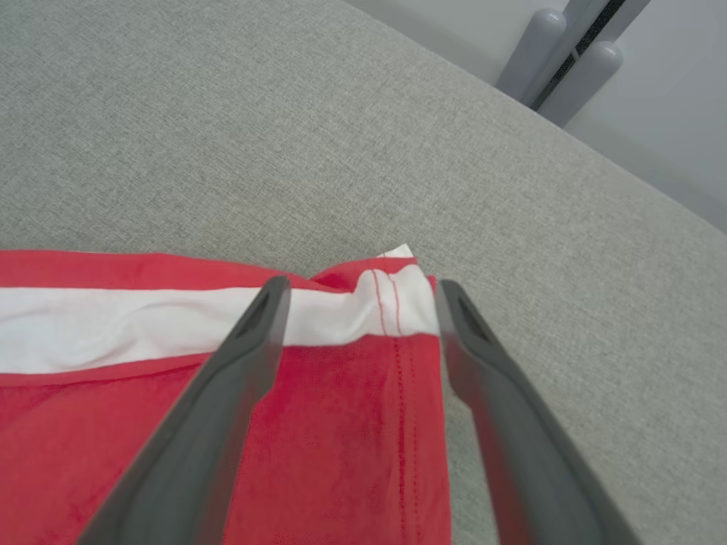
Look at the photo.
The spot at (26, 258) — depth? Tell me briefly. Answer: Close to 0.144 m.
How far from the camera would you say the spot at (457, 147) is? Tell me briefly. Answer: Roughly 0.202 m.
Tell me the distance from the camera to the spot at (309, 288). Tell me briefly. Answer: Estimated at 0.158 m.
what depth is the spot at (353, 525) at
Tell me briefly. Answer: 0.138 m from the camera.
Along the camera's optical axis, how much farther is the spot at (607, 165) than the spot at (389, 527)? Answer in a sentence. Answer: It's 0.078 m farther away.
